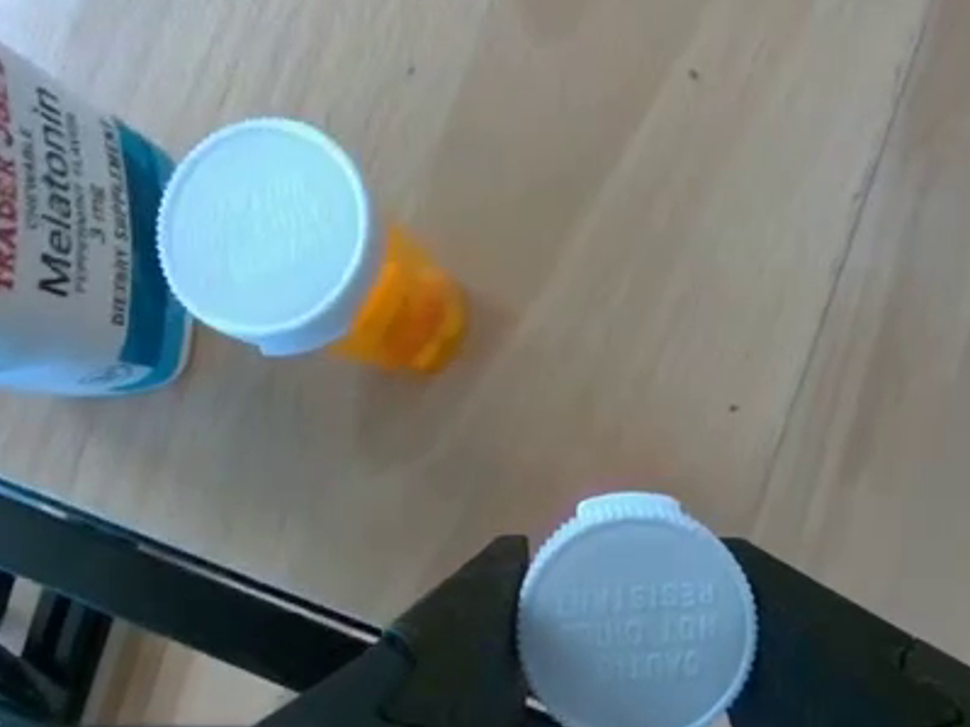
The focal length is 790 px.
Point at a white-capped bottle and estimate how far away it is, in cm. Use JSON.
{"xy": [635, 621], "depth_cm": 8.6}
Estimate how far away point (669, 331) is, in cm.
14.9
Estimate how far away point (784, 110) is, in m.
0.15
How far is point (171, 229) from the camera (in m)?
0.09
